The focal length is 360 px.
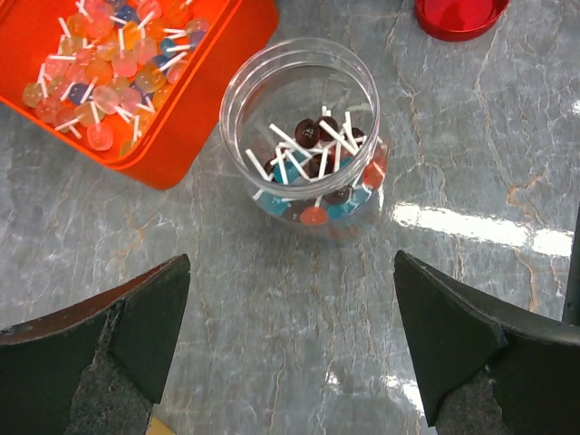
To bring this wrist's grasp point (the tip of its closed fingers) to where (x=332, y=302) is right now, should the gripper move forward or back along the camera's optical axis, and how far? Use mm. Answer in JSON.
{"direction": "forward", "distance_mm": 93}

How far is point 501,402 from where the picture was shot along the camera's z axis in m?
0.07

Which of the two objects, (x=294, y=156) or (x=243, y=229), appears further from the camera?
(x=243, y=229)

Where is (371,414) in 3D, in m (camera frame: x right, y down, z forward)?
(0.048, 0.124, 0.224)

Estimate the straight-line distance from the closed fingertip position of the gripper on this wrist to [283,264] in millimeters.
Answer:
105

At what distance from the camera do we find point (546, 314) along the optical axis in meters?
0.22

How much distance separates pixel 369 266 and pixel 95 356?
18.8cm

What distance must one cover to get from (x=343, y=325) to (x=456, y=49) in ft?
0.71

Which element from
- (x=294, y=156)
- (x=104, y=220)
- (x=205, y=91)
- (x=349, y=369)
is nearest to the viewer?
(x=294, y=156)

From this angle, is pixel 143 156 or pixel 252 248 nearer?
pixel 143 156

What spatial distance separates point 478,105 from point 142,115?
0.26 meters

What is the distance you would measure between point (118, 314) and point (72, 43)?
0.33 meters

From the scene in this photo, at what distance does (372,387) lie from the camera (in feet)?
0.74

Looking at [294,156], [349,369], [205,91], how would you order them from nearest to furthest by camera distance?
[294,156]
[349,369]
[205,91]

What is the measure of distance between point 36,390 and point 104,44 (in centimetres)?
33.2

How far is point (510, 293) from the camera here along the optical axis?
0.22 metres

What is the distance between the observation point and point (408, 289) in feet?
0.43

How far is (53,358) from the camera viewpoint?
66 millimetres

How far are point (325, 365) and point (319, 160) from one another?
0.14m

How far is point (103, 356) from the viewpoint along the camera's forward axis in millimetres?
83

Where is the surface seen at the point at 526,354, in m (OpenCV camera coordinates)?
(0.042, 0.025, 0.064)

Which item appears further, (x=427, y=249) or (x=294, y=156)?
(x=427, y=249)

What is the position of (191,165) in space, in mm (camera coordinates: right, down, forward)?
(-83, -43, 283)

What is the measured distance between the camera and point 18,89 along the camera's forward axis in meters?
0.32

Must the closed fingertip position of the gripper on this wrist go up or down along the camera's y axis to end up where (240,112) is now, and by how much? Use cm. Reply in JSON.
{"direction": "up", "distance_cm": 6.4}

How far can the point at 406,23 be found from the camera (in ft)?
0.89

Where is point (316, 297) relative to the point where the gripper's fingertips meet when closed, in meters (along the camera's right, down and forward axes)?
(0.016, 0.036, 0.095)
